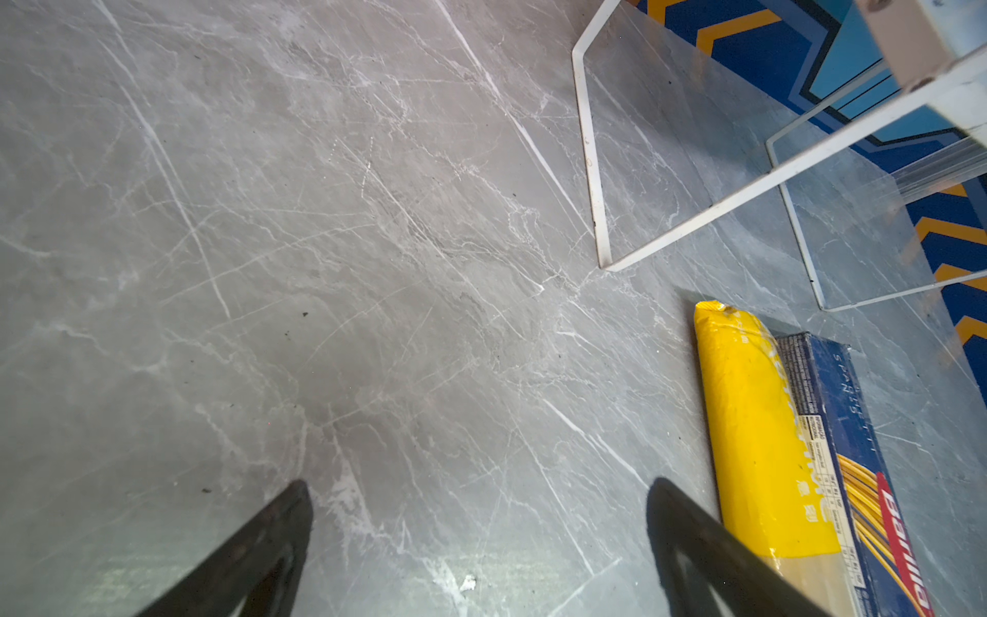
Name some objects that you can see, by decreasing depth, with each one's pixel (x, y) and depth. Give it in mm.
- blue spaghetti box: [887, 580], 215 mm
- yellow bag: [771, 500], 211 mm

